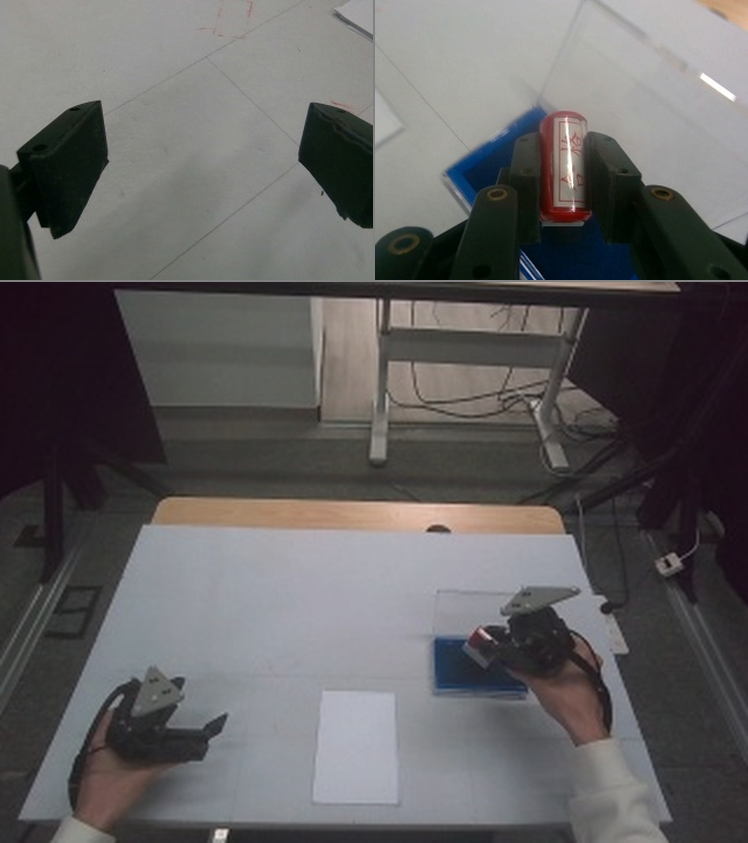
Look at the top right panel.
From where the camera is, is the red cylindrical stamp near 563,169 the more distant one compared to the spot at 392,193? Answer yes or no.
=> No.
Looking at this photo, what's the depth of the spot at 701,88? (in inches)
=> 9.6 inches.
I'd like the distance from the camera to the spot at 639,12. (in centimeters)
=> 28.2 centimeters.
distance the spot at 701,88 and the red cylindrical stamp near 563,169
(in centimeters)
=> 20.7 centimeters.
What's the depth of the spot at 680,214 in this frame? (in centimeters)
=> 6.5 centimeters.
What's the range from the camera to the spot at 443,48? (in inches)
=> 9.1 inches.
